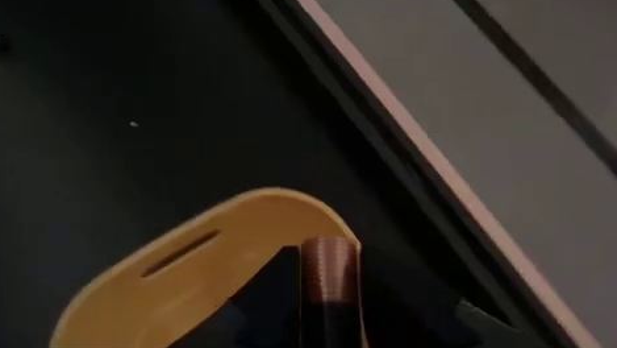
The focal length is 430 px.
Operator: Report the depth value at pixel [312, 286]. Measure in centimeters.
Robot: Roughly 9.4cm.
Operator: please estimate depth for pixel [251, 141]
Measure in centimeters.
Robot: Depth: 21.8cm.
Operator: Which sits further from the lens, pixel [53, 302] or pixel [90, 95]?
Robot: Pixel [90, 95] is further away.
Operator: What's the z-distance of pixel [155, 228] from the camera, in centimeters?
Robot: About 19.5cm.
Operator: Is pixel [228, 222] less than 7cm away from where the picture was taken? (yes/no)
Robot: No
